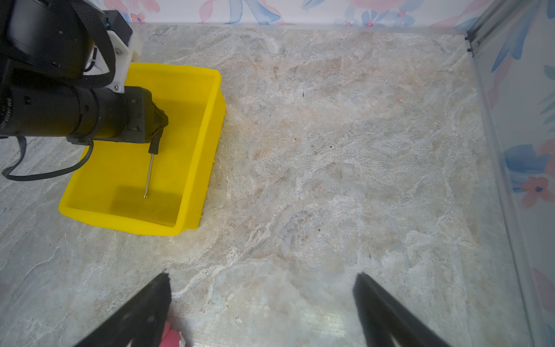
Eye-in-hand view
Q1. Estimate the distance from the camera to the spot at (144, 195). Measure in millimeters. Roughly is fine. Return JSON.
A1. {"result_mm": 333}

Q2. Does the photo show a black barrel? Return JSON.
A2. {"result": false}

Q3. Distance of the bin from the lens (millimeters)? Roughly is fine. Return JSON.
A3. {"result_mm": 287}

